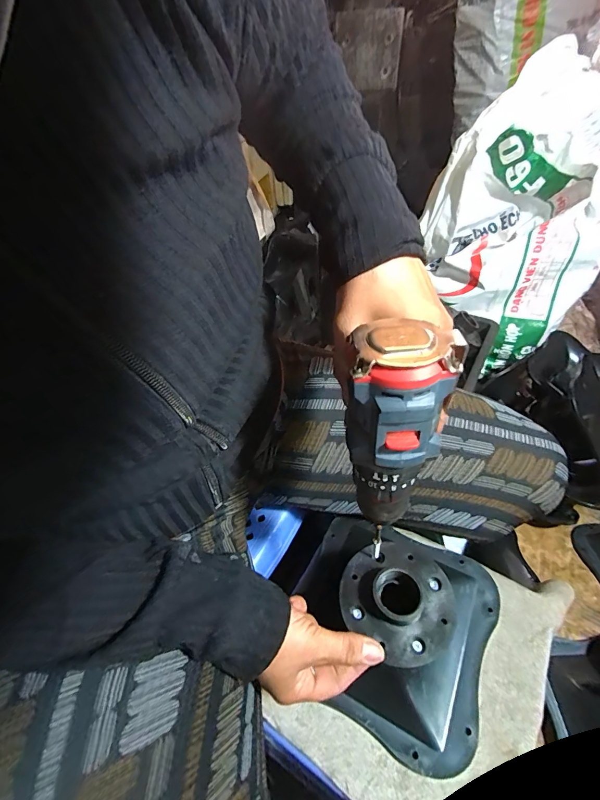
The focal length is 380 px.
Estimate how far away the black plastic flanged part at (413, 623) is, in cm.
35.1
